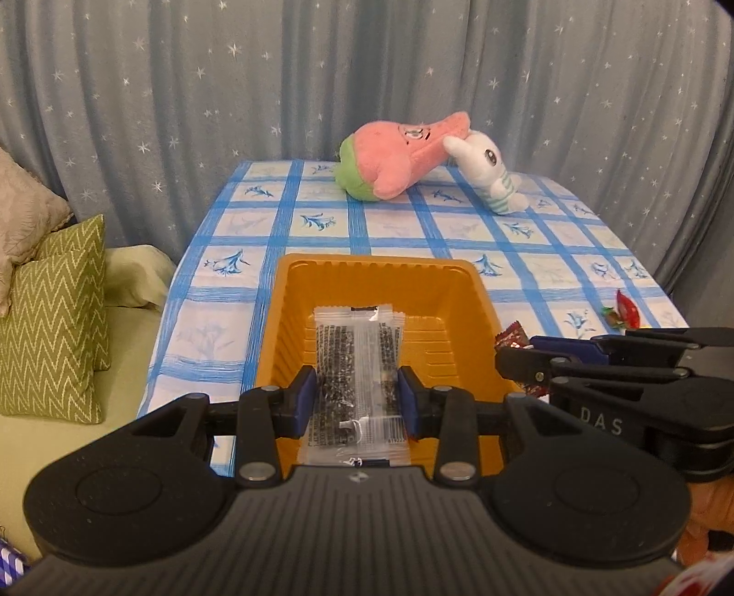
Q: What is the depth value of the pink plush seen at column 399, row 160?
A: 50.7 centimeters
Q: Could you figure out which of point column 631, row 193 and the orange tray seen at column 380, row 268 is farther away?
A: Point column 631, row 193
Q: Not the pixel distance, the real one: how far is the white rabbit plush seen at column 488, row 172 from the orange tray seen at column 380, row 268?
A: 29.6 centimeters
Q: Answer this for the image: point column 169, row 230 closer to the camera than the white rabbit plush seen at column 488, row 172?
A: No
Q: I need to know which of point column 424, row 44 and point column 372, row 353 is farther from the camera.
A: Point column 424, row 44
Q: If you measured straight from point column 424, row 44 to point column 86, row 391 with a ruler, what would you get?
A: 100.2 centimeters
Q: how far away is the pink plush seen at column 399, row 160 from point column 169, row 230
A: 66.2 centimeters
